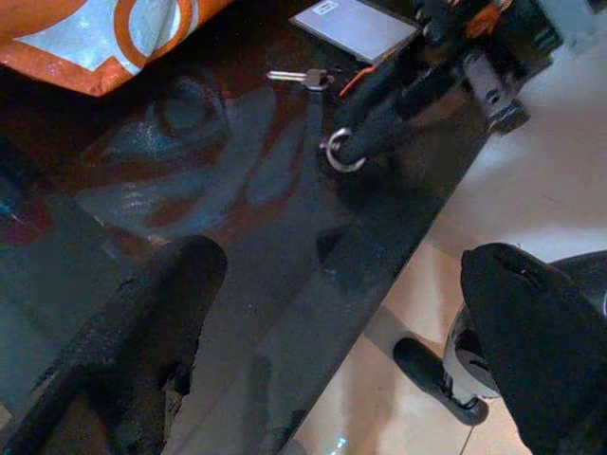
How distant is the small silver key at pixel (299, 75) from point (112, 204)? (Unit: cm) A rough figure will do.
Approximately 15 cm.

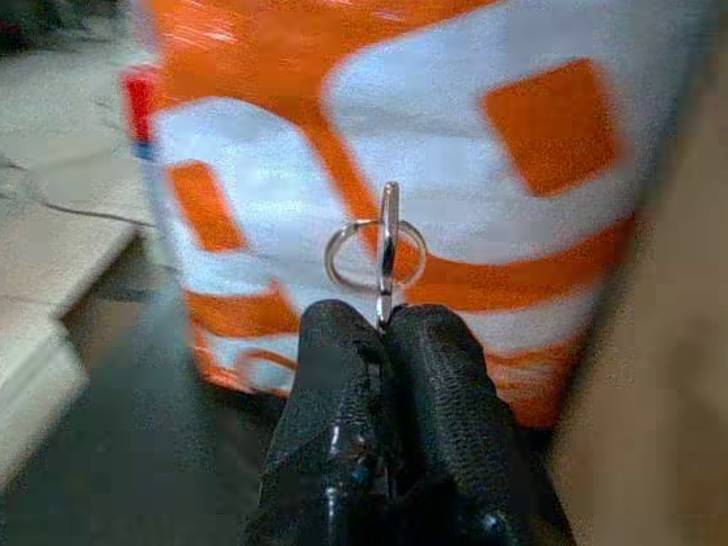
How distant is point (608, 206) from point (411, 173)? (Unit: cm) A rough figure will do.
Approximately 10 cm.

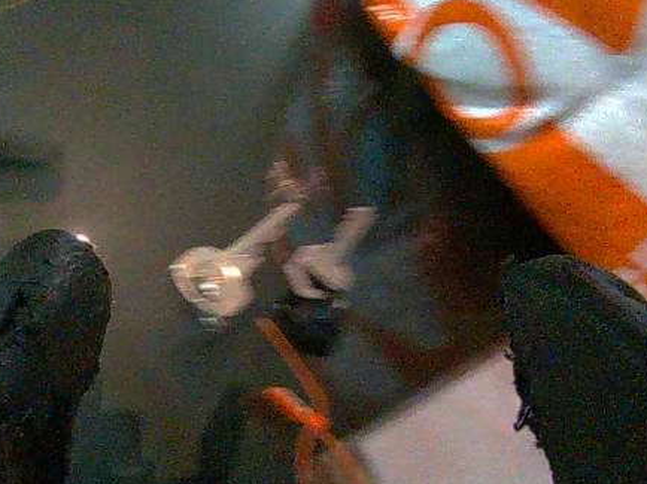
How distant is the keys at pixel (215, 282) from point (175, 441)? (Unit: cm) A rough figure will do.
Approximately 5 cm.

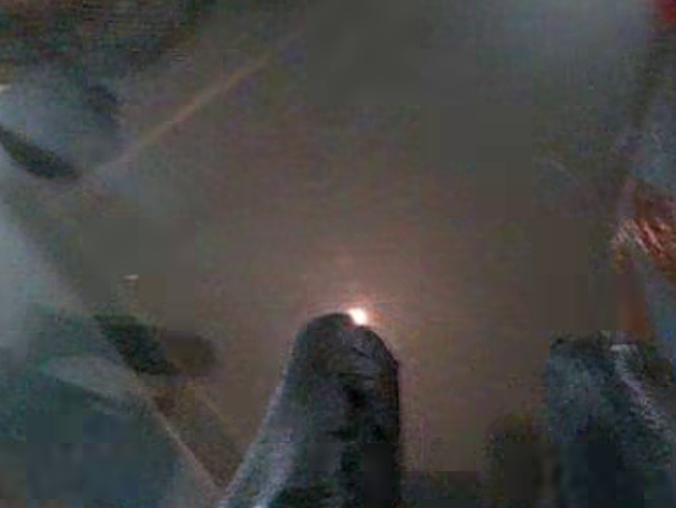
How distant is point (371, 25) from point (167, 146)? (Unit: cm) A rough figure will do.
Approximately 6 cm.

